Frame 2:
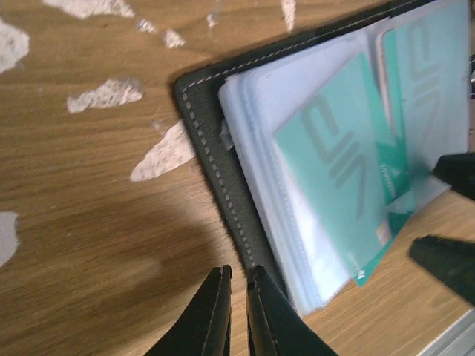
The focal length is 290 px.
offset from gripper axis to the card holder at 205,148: left 0.011 metres, then up 0.041 metres
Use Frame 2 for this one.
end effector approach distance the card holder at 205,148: 0.017 metres
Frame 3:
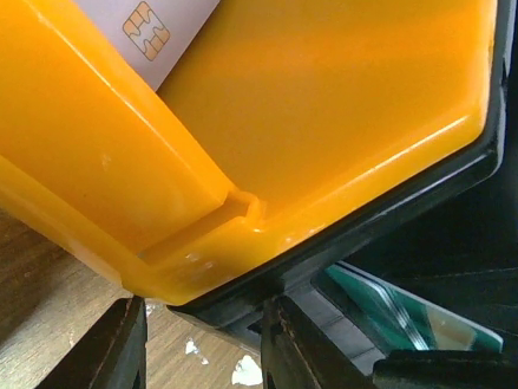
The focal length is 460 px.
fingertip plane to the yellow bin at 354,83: 0.011 metres
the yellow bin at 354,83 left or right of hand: right
